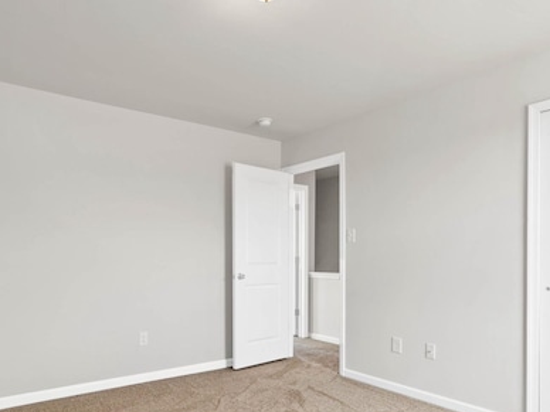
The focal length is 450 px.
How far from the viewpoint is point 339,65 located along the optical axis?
10.4ft

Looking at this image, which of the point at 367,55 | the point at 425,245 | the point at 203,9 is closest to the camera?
the point at 203,9

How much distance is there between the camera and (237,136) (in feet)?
15.6

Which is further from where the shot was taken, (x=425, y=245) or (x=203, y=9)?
(x=425, y=245)

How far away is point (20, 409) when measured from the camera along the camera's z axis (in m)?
3.05

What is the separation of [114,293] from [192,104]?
69.2 inches

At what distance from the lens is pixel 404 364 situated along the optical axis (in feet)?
12.1

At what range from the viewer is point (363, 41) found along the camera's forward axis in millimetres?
2852

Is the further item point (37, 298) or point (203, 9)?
point (37, 298)

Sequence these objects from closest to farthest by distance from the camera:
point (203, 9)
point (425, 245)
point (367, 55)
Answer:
point (203, 9)
point (367, 55)
point (425, 245)

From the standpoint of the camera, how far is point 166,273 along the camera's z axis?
4.06 meters

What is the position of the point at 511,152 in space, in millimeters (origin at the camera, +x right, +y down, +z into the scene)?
(1565, -351, 3177)

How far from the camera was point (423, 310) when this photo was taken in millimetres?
3595

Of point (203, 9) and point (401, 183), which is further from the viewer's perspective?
point (401, 183)

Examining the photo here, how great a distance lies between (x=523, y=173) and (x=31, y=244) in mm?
3537

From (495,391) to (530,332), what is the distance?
50 centimetres

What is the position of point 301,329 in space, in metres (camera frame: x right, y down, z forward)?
(0.35, 1.72, 6.17)

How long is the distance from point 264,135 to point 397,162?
155 cm

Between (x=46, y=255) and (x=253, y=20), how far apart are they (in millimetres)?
2339

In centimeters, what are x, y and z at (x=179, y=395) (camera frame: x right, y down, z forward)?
(-77, 153, 346)

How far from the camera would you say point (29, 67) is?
3.01 metres

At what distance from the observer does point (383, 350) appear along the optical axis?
3868 millimetres

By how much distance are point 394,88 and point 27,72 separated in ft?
8.93
